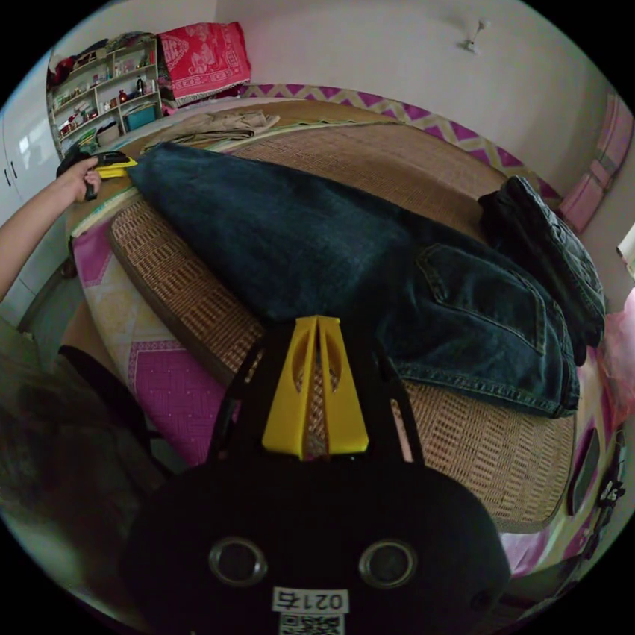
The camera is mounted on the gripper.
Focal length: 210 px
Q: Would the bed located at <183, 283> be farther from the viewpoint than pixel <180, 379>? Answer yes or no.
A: yes
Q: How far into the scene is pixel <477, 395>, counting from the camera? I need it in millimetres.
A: 173mm or so.
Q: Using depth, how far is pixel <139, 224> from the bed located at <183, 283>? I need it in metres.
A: Estimated: 0.21m.
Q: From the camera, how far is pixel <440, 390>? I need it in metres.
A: 0.20m, roughly.
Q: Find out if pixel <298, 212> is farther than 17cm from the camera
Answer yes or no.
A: yes
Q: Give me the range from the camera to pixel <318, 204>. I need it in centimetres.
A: Depth: 31cm.
